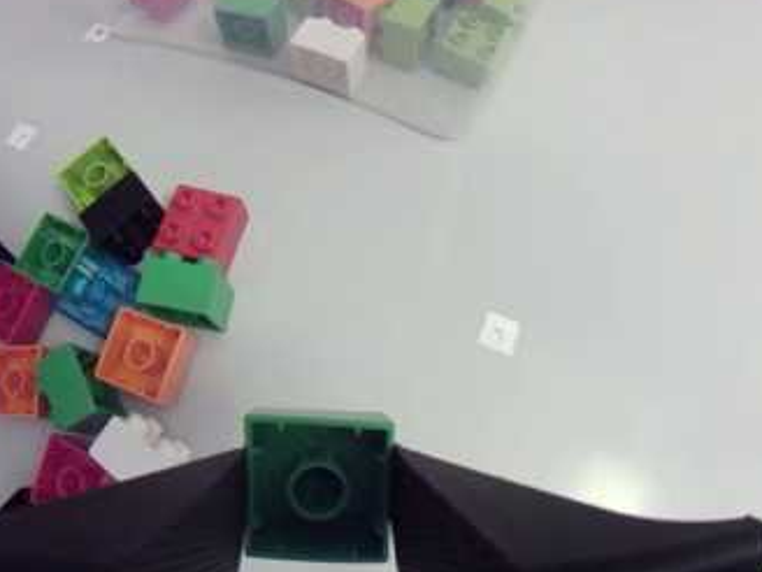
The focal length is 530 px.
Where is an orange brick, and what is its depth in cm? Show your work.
Location: (147, 347)
Opposite edges: (132, 391), (158, 321)
Size in the image = √((158 - 132)² + (391 - 321)²) = 75 px
Real size ≈ 3.1 cm
Distance = focal length · real size / size in the image = 530 · 3.1 / 75 = 21.9 cm
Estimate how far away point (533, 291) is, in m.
0.225
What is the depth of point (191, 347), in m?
0.214
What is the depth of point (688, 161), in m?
0.239
